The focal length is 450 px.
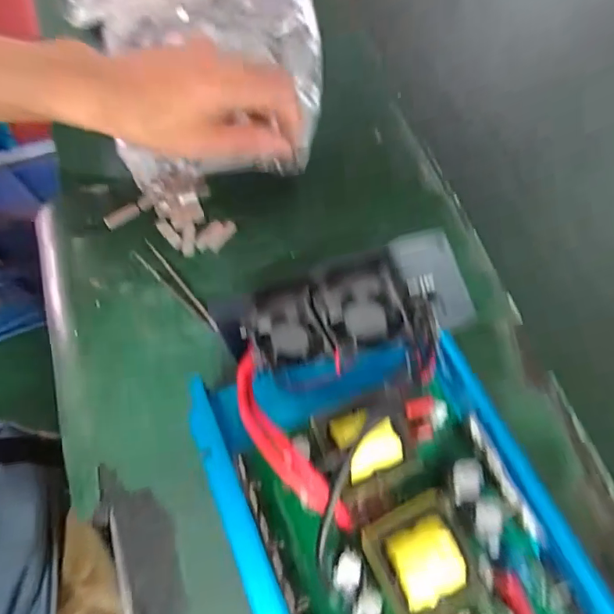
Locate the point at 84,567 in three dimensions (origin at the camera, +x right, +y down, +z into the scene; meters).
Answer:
(-0.182, 0.213, 0.369)

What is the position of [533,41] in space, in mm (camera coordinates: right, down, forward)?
(359, -419, 711)

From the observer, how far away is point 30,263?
75.2 cm

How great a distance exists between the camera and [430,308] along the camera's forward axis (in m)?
0.230

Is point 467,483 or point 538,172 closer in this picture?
point 467,483

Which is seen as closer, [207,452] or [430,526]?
[430,526]

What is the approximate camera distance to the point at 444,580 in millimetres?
207

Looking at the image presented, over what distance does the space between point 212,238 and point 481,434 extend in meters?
0.218

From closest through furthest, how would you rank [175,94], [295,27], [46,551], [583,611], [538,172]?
[583,611], [175,94], [46,551], [295,27], [538,172]

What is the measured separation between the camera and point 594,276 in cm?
109.9

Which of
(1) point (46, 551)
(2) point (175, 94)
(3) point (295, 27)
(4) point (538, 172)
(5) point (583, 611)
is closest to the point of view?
(5) point (583, 611)

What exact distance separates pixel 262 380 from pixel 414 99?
647 mm

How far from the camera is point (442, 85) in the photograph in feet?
2.415

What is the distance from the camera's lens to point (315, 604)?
0.223m

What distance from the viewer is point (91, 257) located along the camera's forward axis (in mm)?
324

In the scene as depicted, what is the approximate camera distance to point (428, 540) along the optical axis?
0.692 feet

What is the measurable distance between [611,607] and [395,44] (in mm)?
666

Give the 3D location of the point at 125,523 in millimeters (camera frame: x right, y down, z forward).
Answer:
(-107, 128, 266)

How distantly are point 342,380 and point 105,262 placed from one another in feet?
0.616

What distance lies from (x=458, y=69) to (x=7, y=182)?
0.667 metres

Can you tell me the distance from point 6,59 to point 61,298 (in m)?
0.152

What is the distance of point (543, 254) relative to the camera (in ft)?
3.637

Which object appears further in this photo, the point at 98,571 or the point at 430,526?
the point at 98,571
